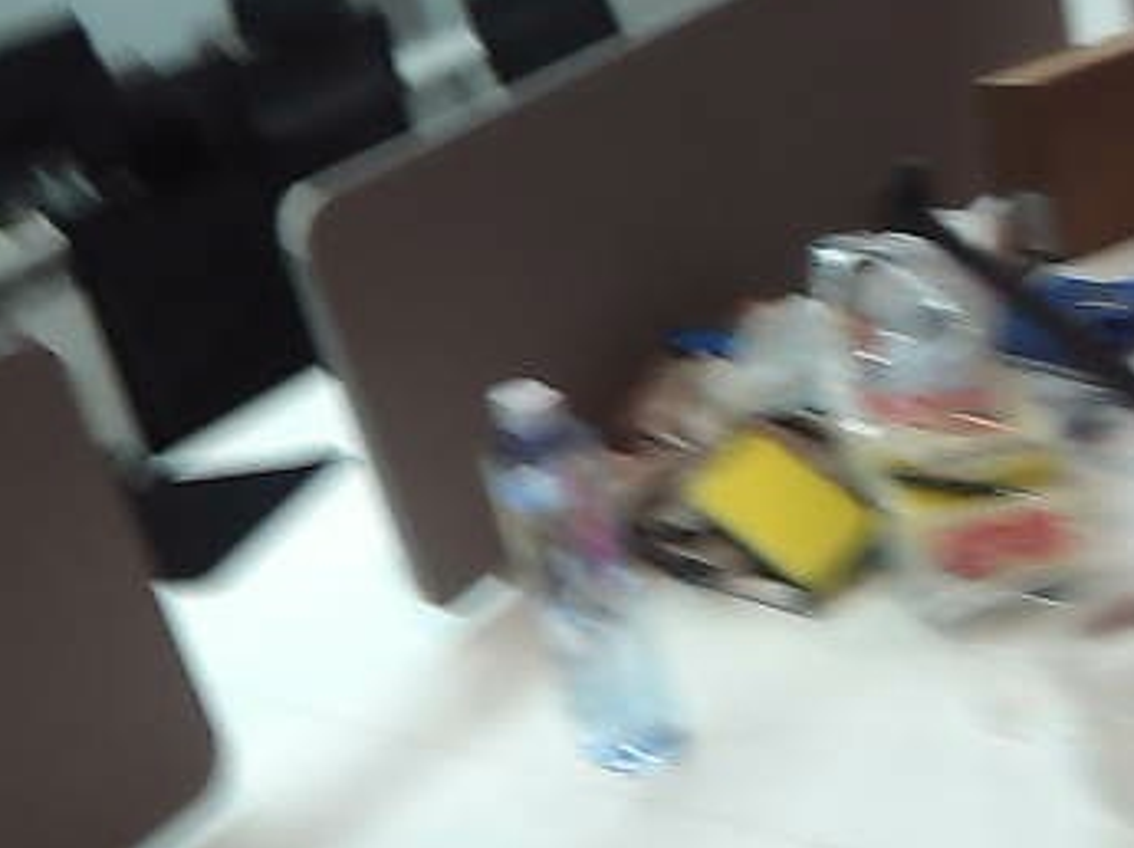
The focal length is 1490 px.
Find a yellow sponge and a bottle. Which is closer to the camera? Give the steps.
Yellow sponge: pixel (764, 494), depth ≈ 101.7 cm
Bottle: pixel (550, 494), depth ≈ 82.2 cm
Compare the depths: 82.2 < 101.7
Closer: bottle
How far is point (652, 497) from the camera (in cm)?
108.7
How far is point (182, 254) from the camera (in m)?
2.655
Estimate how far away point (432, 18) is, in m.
5.697
